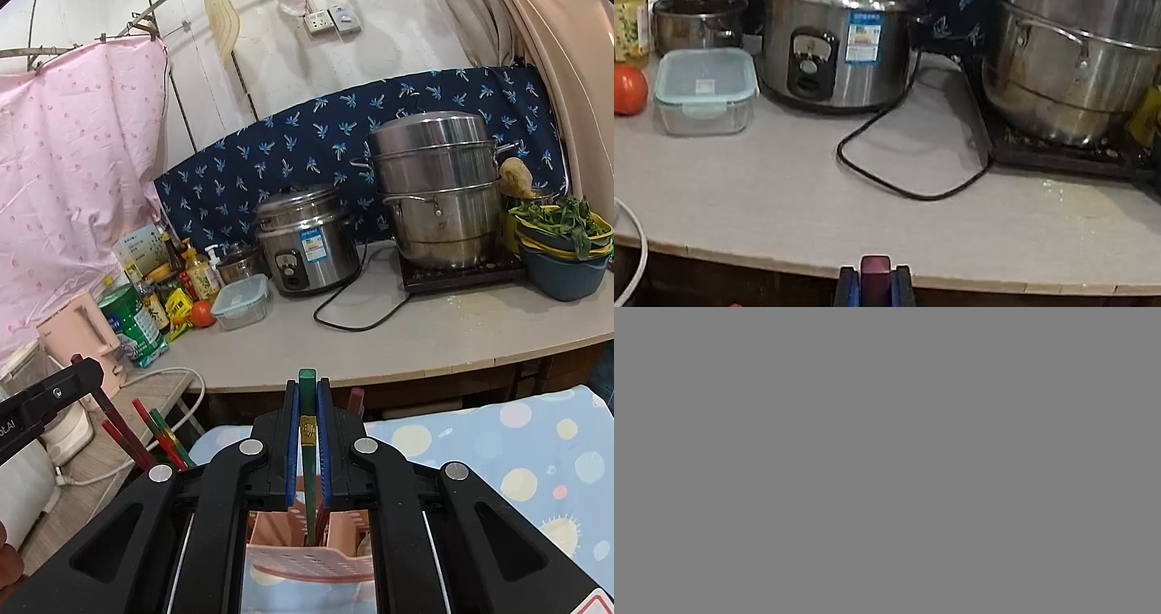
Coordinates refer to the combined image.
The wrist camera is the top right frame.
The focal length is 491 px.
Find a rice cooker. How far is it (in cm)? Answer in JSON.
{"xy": [841, 19], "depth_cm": 65.7}
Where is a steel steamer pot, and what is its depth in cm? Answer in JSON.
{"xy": [1089, 27], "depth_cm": 56.8}
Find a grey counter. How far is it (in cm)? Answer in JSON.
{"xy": [870, 195], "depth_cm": 59.0}
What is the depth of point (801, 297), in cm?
53.3
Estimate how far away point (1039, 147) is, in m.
0.664
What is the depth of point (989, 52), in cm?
70.3
